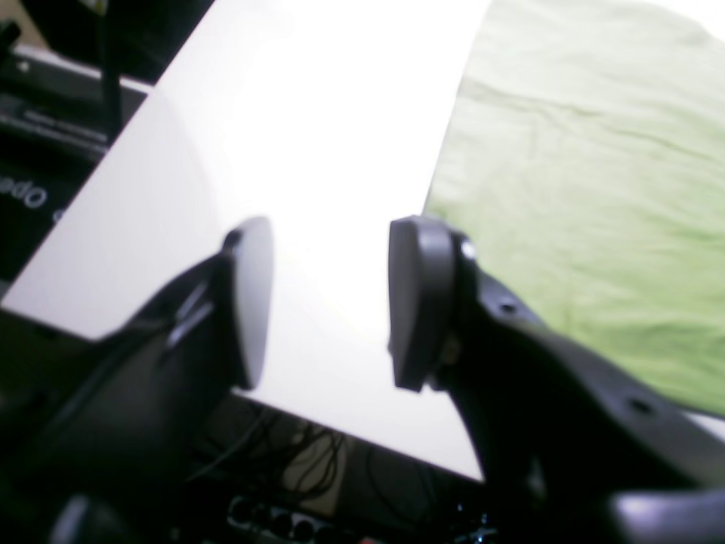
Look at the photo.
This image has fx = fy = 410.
In terms of distance to the camera, between pixel (556, 288) and pixel (581, 67) the larger belongs to pixel (581, 67).
In terms of distance to the camera, between pixel (244, 106) and pixel (713, 336) the larger belongs to pixel (244, 106).
The camera is separated from pixel (255, 128) by 12.5in.
The range from the camera to pixel (563, 159) is 12.2in.
Pixel (535, 103) lies at roughly 13.0in from the camera.
